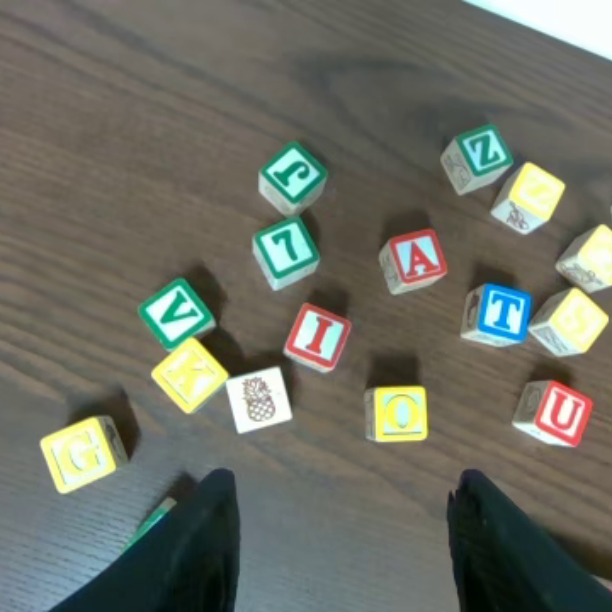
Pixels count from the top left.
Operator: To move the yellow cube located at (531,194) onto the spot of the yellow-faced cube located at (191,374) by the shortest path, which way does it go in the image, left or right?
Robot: left
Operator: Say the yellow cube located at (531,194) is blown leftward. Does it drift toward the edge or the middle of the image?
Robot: the middle
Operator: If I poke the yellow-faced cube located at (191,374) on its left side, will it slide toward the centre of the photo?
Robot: yes
